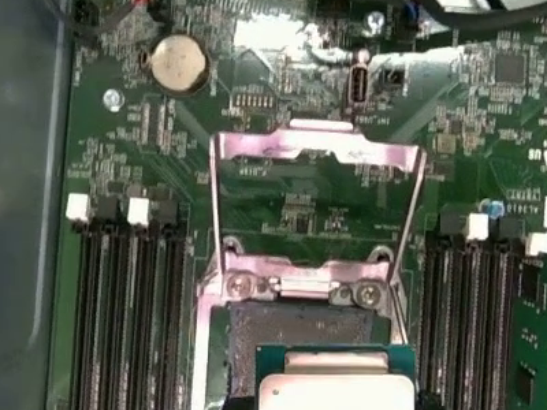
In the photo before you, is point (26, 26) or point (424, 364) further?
point (424, 364)

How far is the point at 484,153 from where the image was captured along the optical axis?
0.647 feet

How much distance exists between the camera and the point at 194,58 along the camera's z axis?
19.5 centimetres

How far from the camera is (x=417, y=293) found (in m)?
0.20

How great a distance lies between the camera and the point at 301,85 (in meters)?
0.20

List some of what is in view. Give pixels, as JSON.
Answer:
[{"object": "motherboard socket", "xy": [302, 336]}]

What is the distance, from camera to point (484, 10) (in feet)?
0.67

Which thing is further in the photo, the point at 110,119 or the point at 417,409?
the point at 110,119

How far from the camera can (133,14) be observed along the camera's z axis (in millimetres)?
203

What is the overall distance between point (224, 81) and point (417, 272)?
0.10 metres

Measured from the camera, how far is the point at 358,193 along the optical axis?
0.20 m

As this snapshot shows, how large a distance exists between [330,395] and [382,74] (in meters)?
0.11

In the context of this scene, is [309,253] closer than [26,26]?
No

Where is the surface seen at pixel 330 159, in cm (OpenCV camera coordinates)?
(2.1, -1.7, 19.8)

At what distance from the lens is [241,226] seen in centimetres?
20.0

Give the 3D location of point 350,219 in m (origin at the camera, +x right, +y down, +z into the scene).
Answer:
(0.029, 0.005, 0.199)

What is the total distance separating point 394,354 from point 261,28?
0.409 feet

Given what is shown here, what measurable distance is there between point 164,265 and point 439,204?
0.10 m
